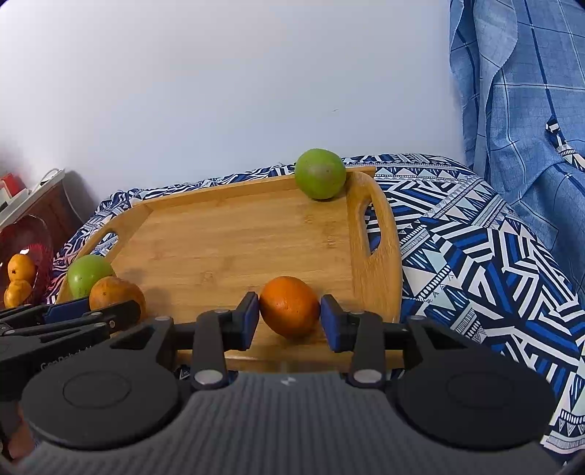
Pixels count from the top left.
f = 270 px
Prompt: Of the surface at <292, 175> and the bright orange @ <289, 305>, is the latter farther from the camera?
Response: nope

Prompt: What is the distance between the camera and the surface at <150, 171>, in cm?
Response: Looks like 55.8 cm.

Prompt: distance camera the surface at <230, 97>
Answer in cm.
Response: 45.5 cm or so.

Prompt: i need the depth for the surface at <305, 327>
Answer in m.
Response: The depth is 0.137 m.

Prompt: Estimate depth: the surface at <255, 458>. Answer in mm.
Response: That's 34 mm.

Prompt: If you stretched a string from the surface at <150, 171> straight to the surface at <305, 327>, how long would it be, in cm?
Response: ~56.7 cm

